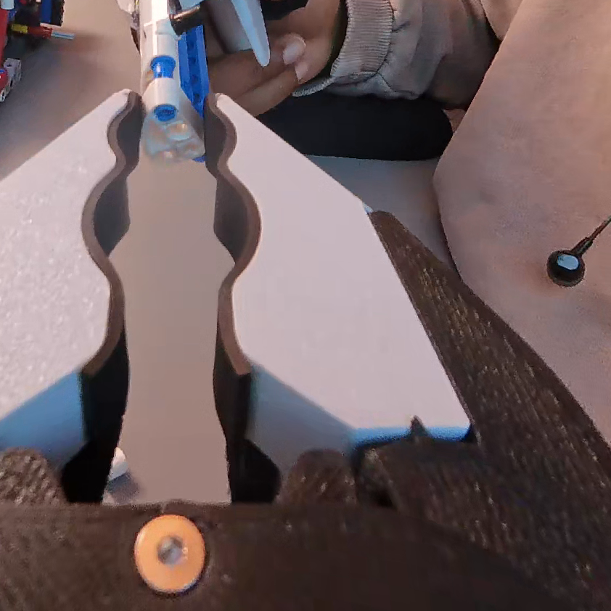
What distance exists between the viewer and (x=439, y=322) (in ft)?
0.28

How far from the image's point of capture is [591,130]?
261 millimetres

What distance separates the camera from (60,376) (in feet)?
0.23

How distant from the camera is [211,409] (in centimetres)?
22.3

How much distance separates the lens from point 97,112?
0.359 ft

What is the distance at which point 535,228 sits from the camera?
0.28 m

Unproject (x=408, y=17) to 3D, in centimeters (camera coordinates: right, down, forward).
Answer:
(6.2, -17.6, 34.3)

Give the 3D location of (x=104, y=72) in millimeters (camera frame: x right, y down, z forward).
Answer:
(-136, -158, 354)

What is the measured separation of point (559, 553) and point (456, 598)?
0.01 m

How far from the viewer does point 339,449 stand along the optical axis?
0.236 feet

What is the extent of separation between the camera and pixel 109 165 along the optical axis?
0.10 m

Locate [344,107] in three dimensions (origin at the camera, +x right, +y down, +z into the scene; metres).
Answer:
(0.024, -0.130, 0.369)

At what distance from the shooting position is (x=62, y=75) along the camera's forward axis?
0.34 meters
